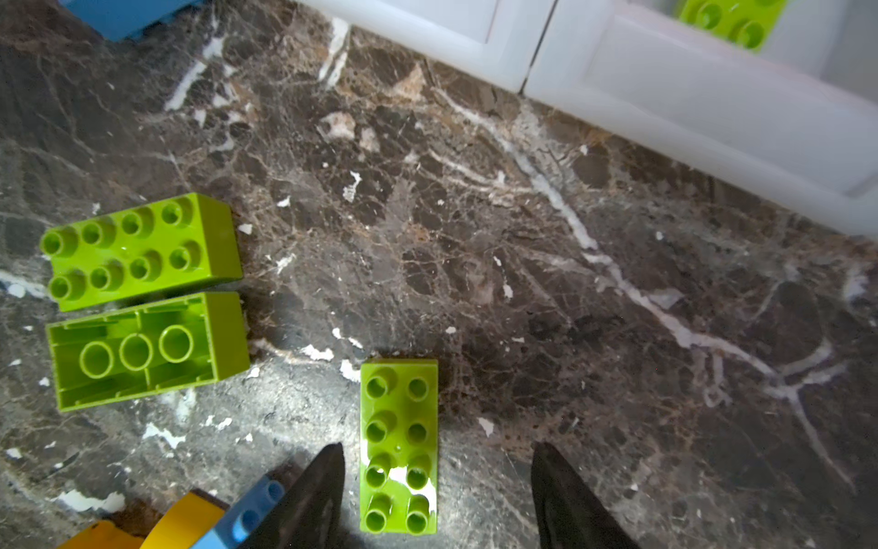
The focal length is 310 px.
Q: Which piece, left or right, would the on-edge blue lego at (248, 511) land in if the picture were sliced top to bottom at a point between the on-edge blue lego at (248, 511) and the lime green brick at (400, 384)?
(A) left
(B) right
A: (A) left
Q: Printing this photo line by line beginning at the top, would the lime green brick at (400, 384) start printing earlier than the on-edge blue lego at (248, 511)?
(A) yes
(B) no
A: (A) yes
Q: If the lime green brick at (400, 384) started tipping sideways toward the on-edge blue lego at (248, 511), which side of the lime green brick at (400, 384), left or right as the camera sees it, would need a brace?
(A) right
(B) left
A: (B) left
